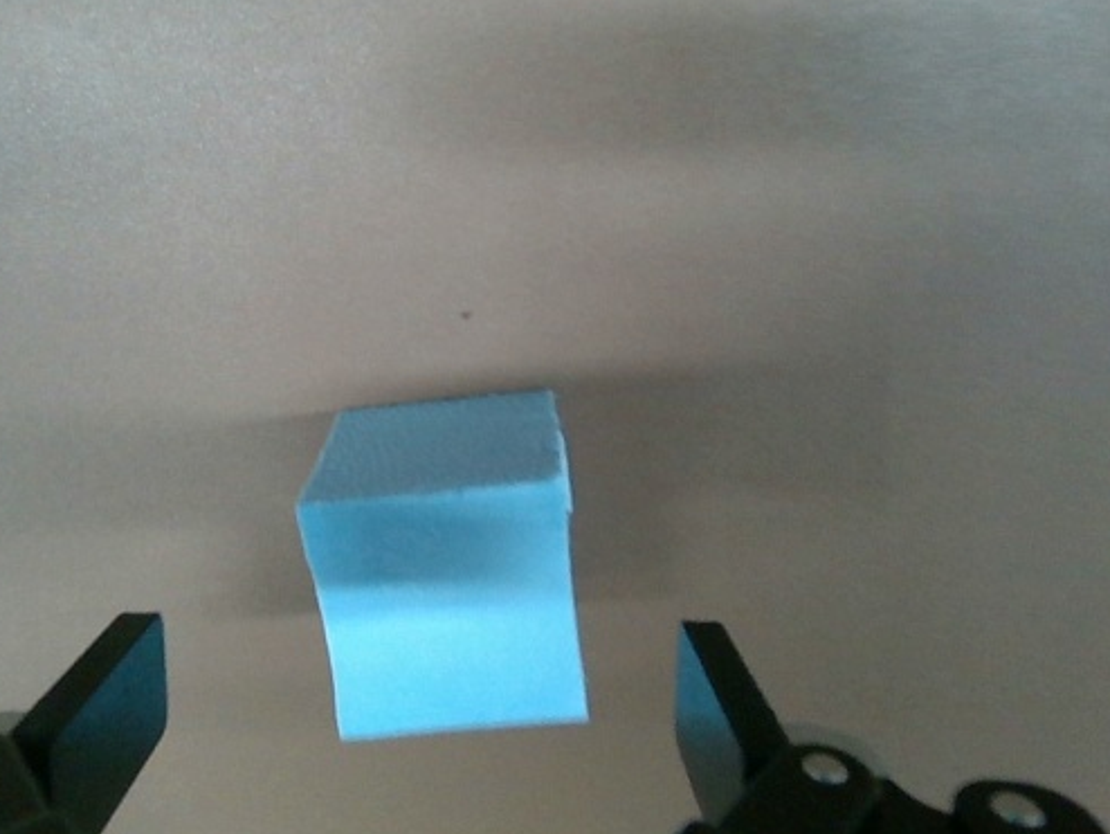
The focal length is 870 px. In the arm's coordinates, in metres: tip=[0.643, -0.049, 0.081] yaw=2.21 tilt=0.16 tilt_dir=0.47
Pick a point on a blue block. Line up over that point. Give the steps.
Blue block: pixel (443, 569)
Where the gripper would land: (431, 603)
Error right in the picture ≈ 0.002 m
Error up in the picture ≈ 0.008 m
Picture right, in the arm's axes = (cos(yaw), sin(yaw)) = (cos(2.21), sin(2.21)) = (-0.597, 0.803)
Picture up, in the arm's axes = (-sin(yaw), cos(yaw)) = (-0.803, -0.597)
Move = error right × picture right + error up × picture up = 0.002 × (-0.597, 0.803) + 0.008 × (-0.803, -0.597) = (-0.008, -0.003) m
New position = tip + move = (0.643, -0.049) + (-0.008, -0.003) = (0.635, -0.052) m
Length of the move = √((-0.008)² + (-0.003)²) = 0.009 m
Lined up already (within 0.02 m)? 0.009 < 0.02, so yes
